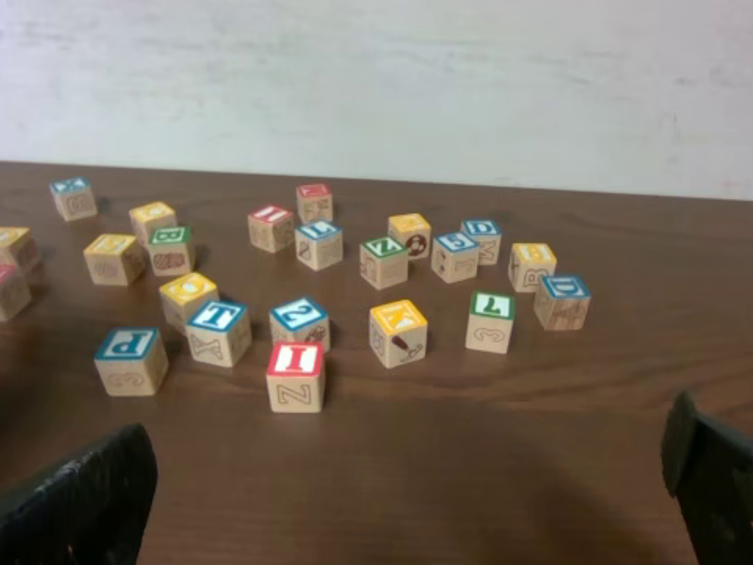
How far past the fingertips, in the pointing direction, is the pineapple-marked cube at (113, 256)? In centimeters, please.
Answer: ~28.9 centimeters.
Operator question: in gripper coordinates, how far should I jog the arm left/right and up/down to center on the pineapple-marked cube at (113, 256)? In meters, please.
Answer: 0.224 meters left / 0.074 meters down.
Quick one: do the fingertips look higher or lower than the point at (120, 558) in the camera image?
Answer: Higher.
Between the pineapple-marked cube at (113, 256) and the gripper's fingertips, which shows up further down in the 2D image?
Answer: The gripper's fingertips.
